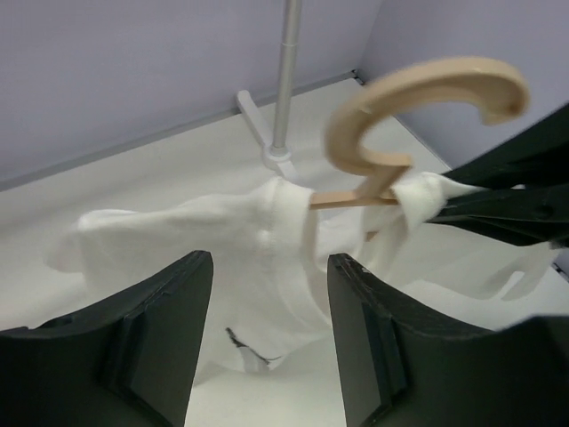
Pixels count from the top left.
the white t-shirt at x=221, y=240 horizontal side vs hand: left
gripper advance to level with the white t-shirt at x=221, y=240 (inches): 2.2
